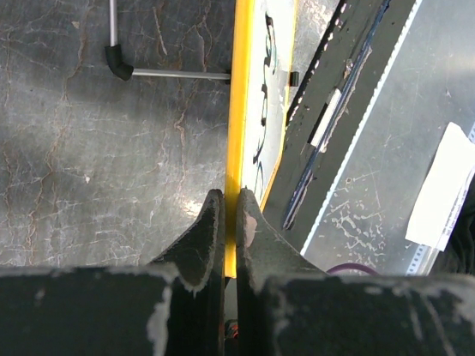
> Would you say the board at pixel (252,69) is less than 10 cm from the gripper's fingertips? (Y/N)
Y
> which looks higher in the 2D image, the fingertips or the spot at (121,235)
the fingertips
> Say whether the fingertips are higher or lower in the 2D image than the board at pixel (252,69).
lower
